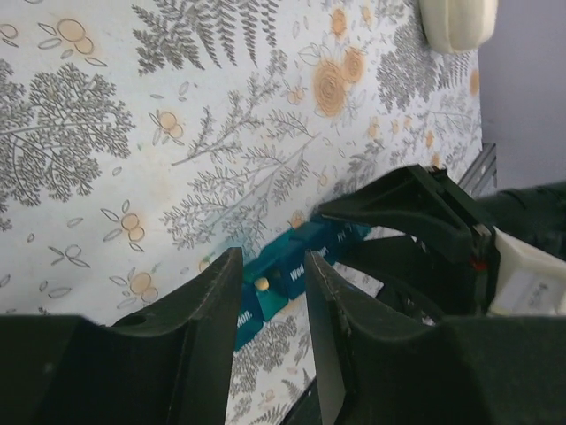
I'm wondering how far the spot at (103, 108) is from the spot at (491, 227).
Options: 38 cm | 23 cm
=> 23 cm
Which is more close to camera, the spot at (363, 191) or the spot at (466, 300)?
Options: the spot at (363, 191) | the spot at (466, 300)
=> the spot at (466, 300)
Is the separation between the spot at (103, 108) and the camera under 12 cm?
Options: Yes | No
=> No
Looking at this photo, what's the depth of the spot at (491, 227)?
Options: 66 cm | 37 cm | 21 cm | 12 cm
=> 21 cm
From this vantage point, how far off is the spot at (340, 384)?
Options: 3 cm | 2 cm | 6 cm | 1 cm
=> 6 cm
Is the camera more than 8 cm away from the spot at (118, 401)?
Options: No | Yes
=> No
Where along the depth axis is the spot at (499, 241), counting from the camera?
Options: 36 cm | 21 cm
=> 21 cm
